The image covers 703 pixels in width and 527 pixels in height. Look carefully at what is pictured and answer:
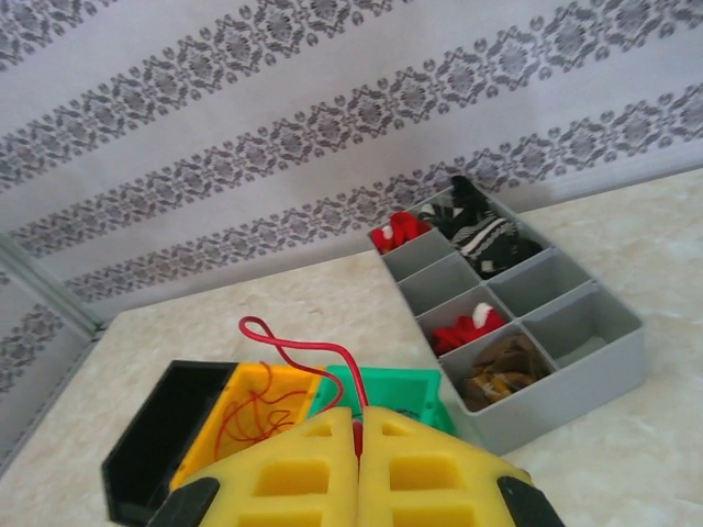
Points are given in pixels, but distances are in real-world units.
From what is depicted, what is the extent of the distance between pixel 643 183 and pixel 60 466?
0.89m

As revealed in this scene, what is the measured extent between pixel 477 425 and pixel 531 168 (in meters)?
0.37

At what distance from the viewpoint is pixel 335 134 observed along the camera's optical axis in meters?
0.58

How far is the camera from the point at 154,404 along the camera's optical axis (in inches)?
20.55

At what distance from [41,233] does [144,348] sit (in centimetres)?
29.8

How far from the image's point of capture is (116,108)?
604 mm

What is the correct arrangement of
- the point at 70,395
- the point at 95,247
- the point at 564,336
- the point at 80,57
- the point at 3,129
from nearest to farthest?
the point at 564,336 < the point at 80,57 < the point at 3,129 < the point at 70,395 < the point at 95,247

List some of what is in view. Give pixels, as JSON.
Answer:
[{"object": "red cable", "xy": [299, 346]}]

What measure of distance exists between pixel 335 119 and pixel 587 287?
1.204 ft

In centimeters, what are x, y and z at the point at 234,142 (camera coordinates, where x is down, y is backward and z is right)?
(-18.0, -61.4, -16.7)

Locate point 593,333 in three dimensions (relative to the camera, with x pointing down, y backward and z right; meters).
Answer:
(0.063, -0.413, 0.233)

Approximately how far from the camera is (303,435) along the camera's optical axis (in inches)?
3.02

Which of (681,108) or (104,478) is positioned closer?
(104,478)

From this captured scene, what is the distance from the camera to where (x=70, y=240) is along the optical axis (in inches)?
31.48

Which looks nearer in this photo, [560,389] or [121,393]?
[560,389]

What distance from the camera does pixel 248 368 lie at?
484 millimetres

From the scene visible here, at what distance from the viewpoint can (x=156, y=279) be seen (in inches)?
32.92

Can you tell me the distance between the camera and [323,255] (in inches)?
28.78
